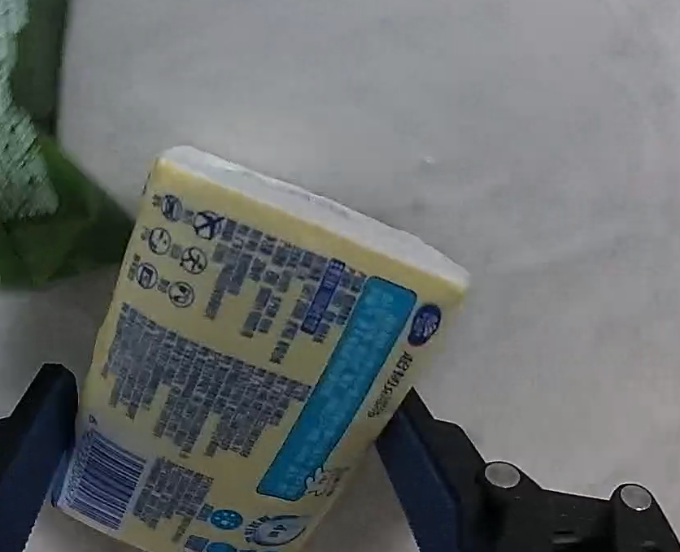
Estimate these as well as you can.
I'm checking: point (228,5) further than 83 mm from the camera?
Yes

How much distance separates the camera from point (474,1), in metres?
0.134 m

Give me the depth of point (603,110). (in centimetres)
14.8 cm

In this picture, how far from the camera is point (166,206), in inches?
3.5 in

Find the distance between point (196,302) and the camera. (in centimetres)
9.5 cm

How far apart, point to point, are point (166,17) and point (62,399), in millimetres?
105 mm

